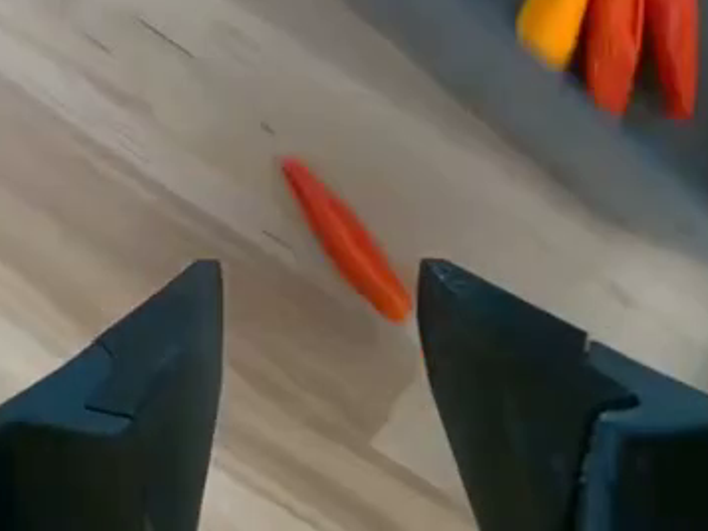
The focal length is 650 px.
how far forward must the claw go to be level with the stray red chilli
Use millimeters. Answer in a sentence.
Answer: Moving straight along its axis, the tool tip reaches the level of the stray red chilli after 77 millimeters.
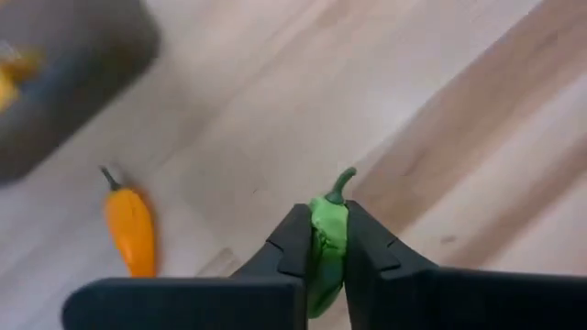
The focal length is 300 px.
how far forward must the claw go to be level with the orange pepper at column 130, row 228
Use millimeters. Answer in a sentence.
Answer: Moving straight along its axis, the tool tip reaches the level of the orange pepper at column 130, row 228 after 25 millimeters.
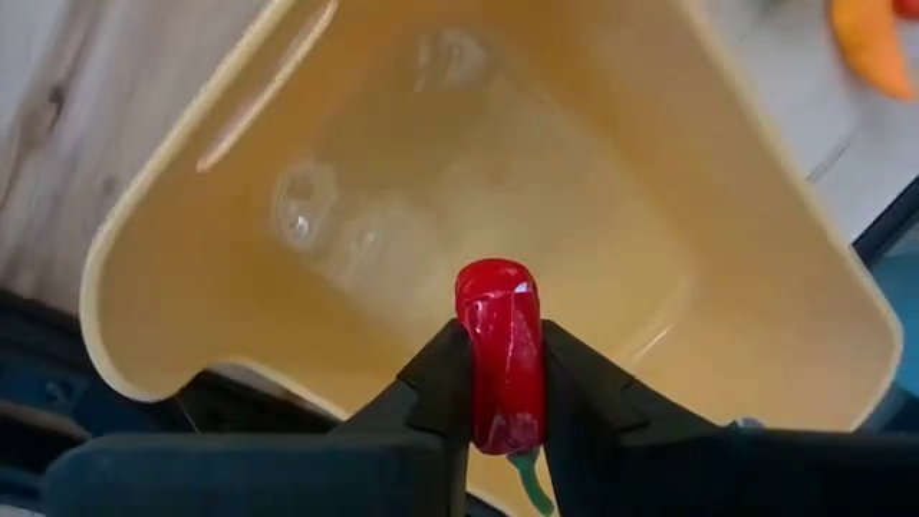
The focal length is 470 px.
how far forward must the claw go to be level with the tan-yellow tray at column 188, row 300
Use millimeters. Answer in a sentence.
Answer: Moving straight along its axis, the tool tip reaches the level of the tan-yellow tray at column 188, row 300 after 20 millimeters.
